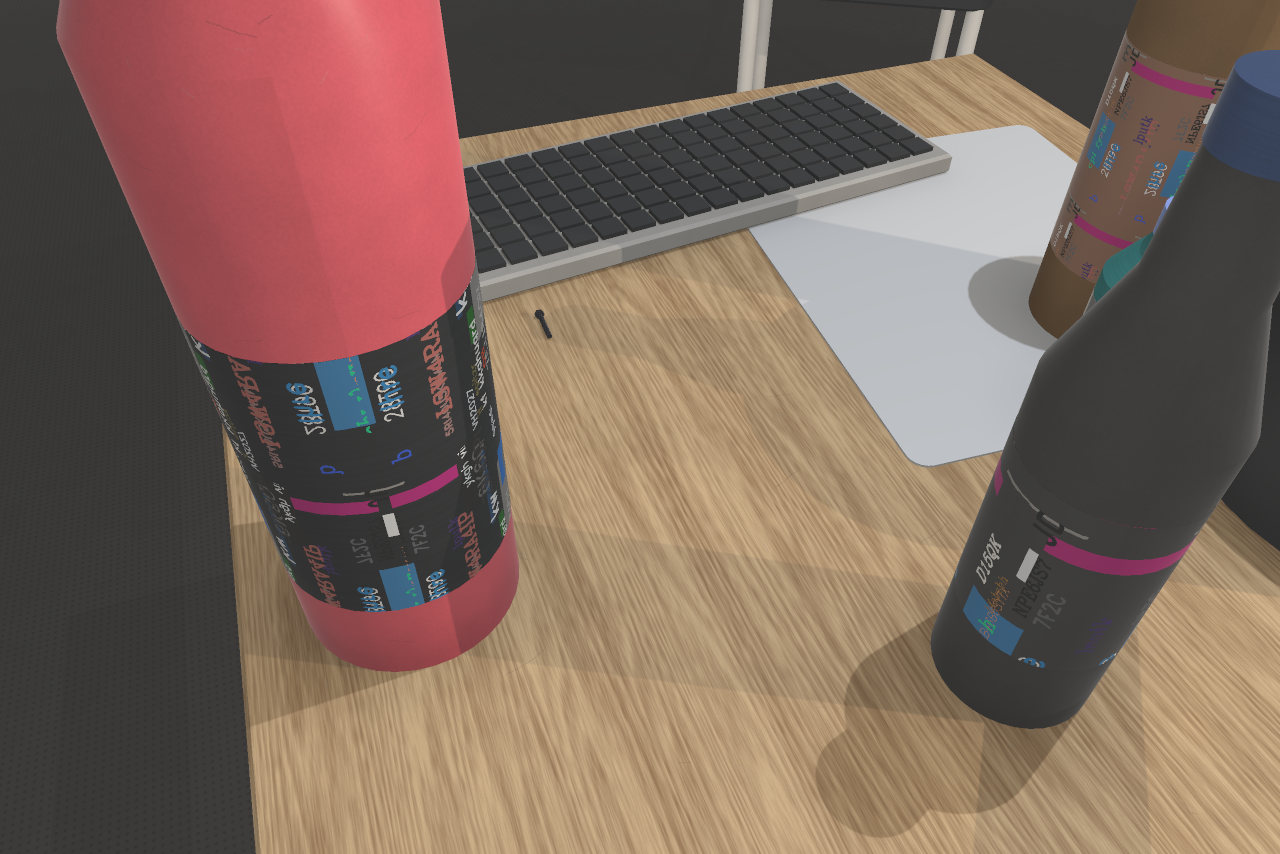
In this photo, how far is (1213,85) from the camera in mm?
391

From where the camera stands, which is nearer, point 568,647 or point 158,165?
point 158,165

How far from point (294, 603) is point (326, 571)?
76mm

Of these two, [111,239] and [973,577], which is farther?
[111,239]

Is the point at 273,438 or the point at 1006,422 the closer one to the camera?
the point at 273,438

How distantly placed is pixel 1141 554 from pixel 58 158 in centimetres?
238.7

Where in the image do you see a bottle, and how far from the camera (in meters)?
[1126,434], 0.245 meters

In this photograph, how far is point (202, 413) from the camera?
58.21 inches

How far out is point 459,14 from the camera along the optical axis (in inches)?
105.39

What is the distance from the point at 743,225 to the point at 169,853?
2.991 ft

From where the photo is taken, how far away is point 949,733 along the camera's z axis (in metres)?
0.339

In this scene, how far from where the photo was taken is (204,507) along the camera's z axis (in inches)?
52.68

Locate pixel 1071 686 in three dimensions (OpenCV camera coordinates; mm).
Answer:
(149, 90, 321)

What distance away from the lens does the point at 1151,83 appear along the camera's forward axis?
1.333 ft

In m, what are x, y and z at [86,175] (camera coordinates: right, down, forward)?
(-1.200, -0.545, 2.012)

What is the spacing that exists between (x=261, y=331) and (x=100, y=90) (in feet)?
0.213

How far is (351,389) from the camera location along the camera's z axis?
10.14 inches

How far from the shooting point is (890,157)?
0.610 m
